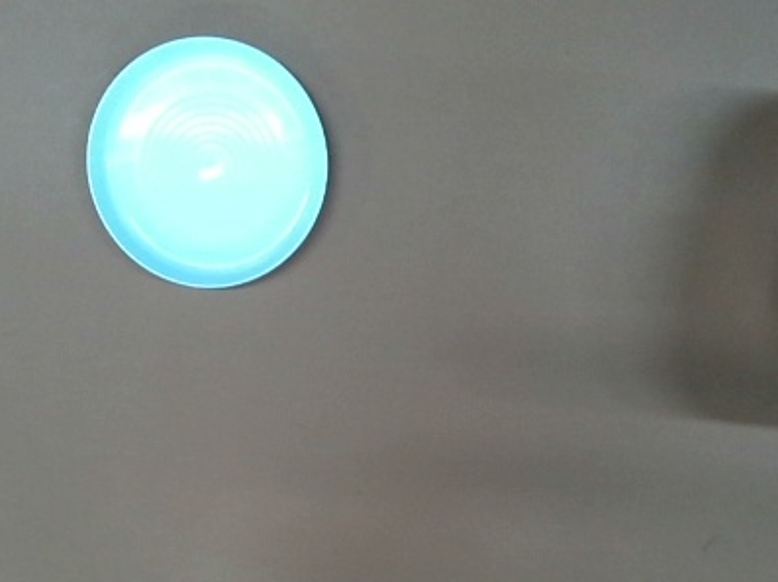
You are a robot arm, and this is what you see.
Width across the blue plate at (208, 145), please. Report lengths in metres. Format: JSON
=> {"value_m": 0.184}
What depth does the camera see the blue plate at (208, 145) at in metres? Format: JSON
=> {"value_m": 0.585}
